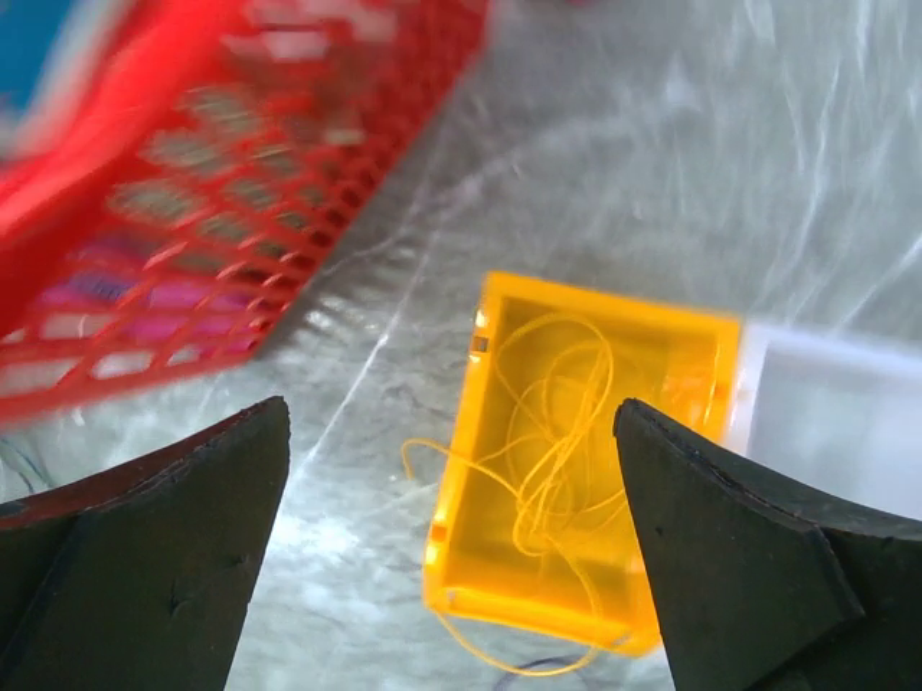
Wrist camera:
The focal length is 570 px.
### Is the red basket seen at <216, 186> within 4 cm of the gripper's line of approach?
Nope.

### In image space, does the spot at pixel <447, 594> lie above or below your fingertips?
Below.

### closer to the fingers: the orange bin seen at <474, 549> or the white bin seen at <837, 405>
The orange bin.

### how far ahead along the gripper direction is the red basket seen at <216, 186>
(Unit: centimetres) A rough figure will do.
~7 cm.

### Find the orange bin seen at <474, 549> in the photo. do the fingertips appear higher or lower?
Higher.

